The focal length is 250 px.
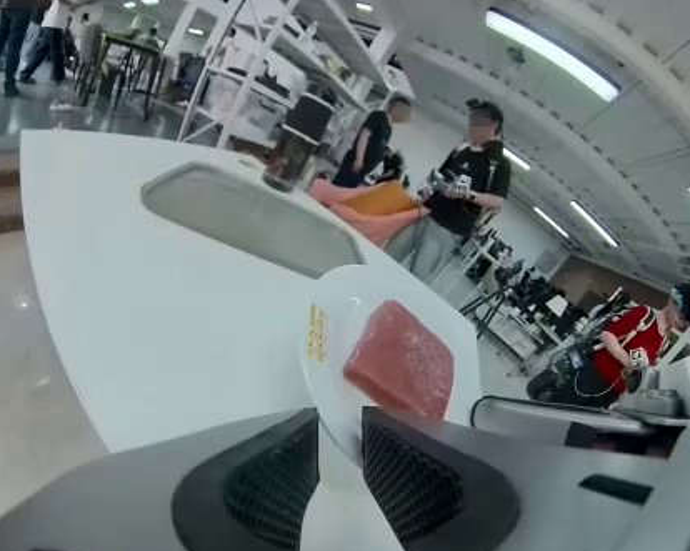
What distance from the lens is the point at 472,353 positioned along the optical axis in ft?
1.377

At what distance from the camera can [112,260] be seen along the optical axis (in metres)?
0.180

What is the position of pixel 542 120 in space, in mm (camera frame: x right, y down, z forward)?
(2575, -2040, 2530)

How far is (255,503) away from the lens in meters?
0.059

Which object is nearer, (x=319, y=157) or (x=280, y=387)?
(x=280, y=387)

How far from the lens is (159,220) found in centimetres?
25.6

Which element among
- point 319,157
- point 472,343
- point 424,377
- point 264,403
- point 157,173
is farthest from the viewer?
point 319,157

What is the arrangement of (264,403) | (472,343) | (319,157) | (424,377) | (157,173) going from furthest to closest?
1. (319,157)
2. (472,343)
3. (157,173)
4. (264,403)
5. (424,377)

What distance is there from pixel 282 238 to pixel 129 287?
0.232 meters

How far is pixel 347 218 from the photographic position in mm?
1592

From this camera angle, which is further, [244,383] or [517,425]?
[244,383]

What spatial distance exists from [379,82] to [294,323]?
349.1cm

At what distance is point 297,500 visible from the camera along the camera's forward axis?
0.082 m

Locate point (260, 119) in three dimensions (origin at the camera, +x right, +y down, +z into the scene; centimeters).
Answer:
(-66.8, -126.4, 179.4)

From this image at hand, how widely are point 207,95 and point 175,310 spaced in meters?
2.312

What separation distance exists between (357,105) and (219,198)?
2.885 meters

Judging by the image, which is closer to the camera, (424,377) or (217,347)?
(424,377)

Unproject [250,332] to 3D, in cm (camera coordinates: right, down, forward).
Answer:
(-8.3, 5.0, 21.2)

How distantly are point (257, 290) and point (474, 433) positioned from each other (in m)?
0.234

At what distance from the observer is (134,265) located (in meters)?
0.191

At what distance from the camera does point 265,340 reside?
0.700ft

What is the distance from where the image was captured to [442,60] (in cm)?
281.3

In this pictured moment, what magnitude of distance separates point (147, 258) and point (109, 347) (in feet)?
0.346
